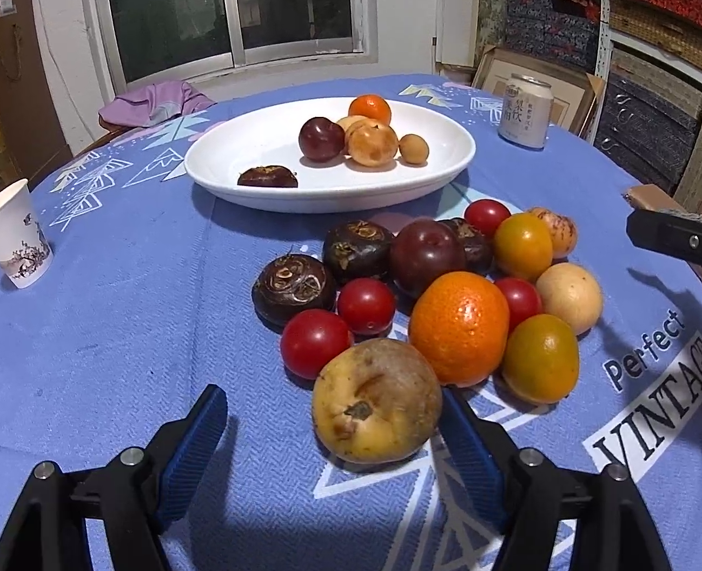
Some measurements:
1. distance camera the point at 87,395
A) 129 millimetres
B) 81 millimetres
C) 32 millimetres
D) 50 millimetres
A
2. For the point at 512,241 and the purple cloth located at 157,103, which is farther from the camera?
A) the purple cloth located at 157,103
B) the point at 512,241
A
3. The yellow-brown blemished fruit located at 378,400 vs the white oval plate located at 227,165, which is nearer the lens?
A) the yellow-brown blemished fruit
B) the white oval plate
A
4. Estimate the distance from the camera to the point at 116,238.
A) 112 millimetres
B) 231 millimetres
C) 983 millimetres
D) 477 millimetres
B
5. What distance separates the point at 116,238 from the white oval plate located at 227,165?
A) 56 millimetres
B) 122 millimetres
C) 26 millimetres
B
6. For the point at 51,215 and the point at 52,291, which is farther from the camera?
A) the point at 51,215
B) the point at 52,291
A
